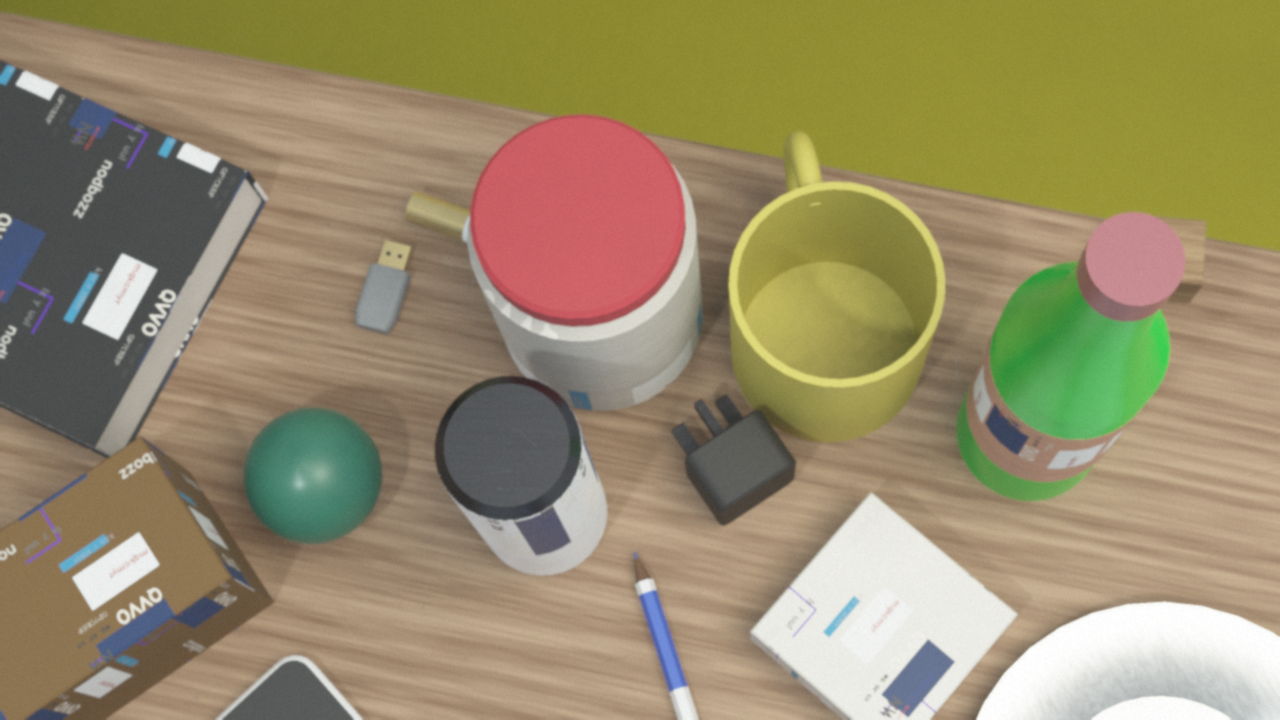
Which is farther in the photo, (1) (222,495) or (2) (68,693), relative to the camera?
(1) (222,495)

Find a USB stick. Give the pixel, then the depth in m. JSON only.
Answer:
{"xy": [384, 289], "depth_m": 0.824}

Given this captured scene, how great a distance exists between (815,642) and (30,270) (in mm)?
366

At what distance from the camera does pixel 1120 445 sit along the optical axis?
0.798m

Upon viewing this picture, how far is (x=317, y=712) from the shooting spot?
0.778 metres

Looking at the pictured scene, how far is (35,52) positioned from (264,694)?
31.9cm

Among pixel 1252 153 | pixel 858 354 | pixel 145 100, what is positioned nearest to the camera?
pixel 858 354

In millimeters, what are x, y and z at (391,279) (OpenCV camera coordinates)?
(-108, -35, 825)

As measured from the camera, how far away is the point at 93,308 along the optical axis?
0.802m

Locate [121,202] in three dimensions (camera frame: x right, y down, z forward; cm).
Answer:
(-22.2, -6.8, 81.4)

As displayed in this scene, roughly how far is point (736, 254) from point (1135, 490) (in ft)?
0.669

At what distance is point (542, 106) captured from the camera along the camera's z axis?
1.637 m

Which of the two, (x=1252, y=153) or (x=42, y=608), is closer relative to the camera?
(x=42, y=608)

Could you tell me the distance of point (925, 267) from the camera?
74.7 centimetres

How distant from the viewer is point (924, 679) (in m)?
0.751

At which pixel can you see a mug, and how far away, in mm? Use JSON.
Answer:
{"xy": [832, 304], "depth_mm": 817}

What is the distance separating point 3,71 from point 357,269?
177mm

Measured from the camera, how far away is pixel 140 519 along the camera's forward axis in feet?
2.425

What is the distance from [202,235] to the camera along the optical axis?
0.808 m
